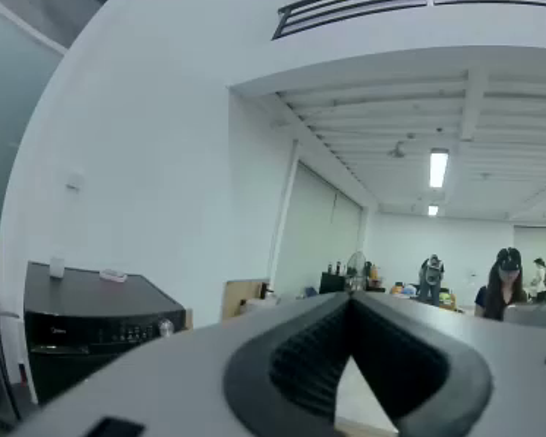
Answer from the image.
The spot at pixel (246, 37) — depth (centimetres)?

171.6 centimetres.

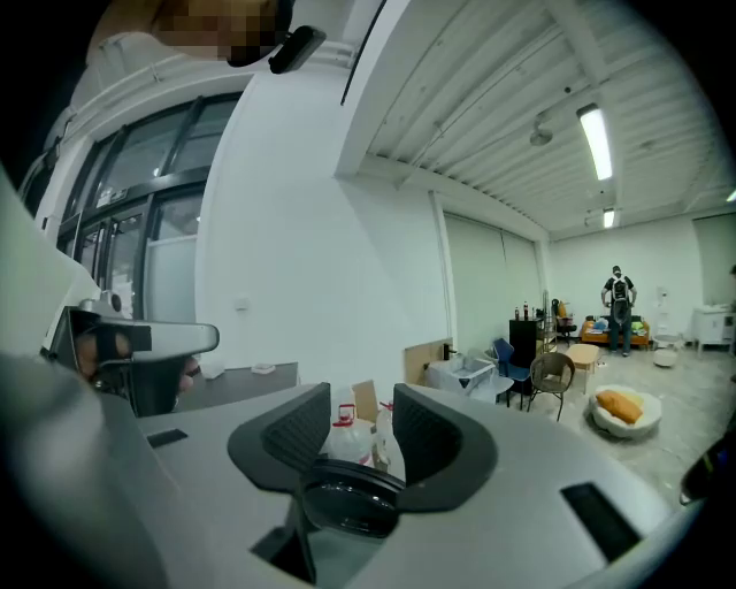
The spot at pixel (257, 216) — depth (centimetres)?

113.8 centimetres.

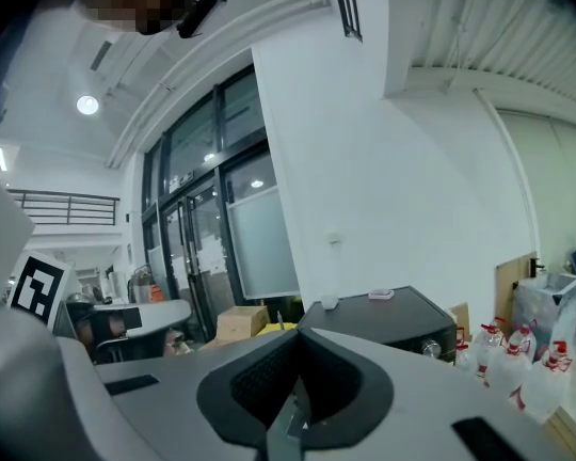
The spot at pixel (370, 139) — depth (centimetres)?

110.5 centimetres.

